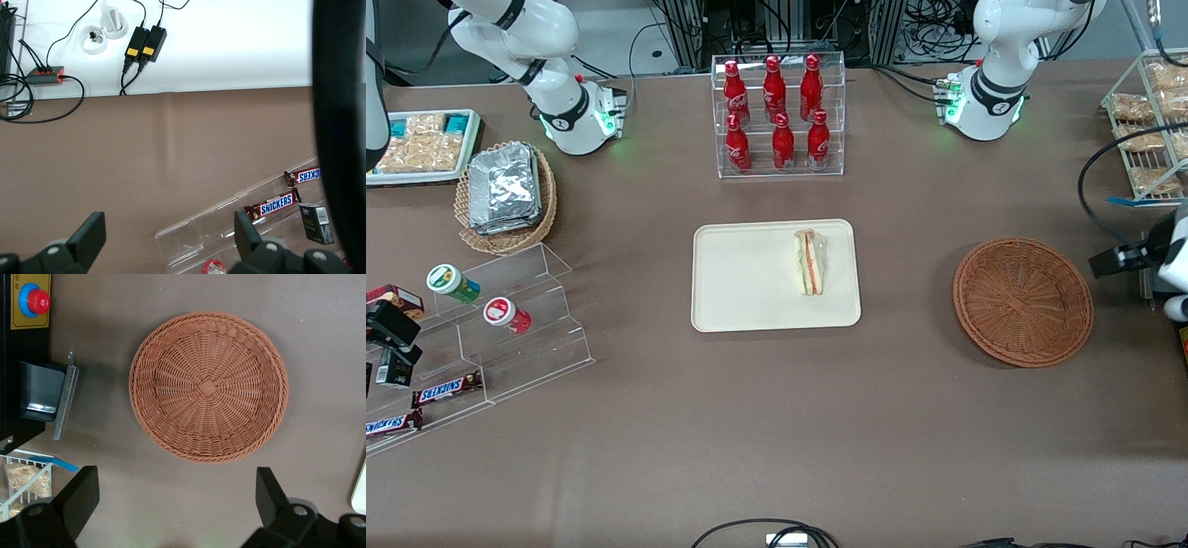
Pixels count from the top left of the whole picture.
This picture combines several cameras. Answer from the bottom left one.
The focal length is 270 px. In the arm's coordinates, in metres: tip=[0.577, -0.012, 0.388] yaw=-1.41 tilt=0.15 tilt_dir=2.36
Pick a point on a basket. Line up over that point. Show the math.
Basket: at (209, 387)
Going straight down, the gripper lands at: (215, 362)
Error right in the picture: about -0.011 m
Error up in the picture: about -0.049 m
Picture right, in the arm's axes = (cos(yaw), sin(yaw)) = (cos(-1.41), sin(-1.41)) = (0.160, -0.987)
Picture up, in the arm's axes = (-sin(yaw), cos(yaw)) = (0.987, 0.160)
Move = error right * picture right + error up * picture up = -0.011 * (0.160, -0.987) + (-0.049) * (0.987, 0.160) = (-0.050, 0.003) m
Target = tip + move = (0.577, -0.012) + (-0.050, 0.003) = (0.527, -0.009) m
Distance to move = sqrt((-0.050)^2 + 0.003^2) = 0.050 m
Lined up before moving (within 0.02 m)? 0.050 >= 0.02, so no
